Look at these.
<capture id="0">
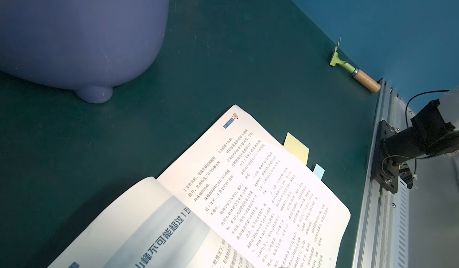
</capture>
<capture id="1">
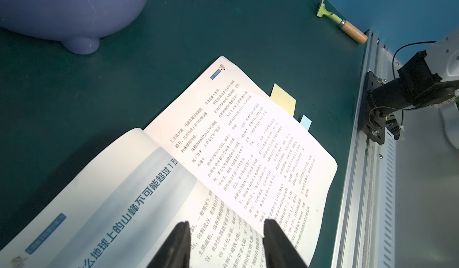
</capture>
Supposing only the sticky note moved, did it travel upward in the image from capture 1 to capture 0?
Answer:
no
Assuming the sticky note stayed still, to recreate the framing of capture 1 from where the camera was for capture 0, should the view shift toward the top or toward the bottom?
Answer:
toward the bottom
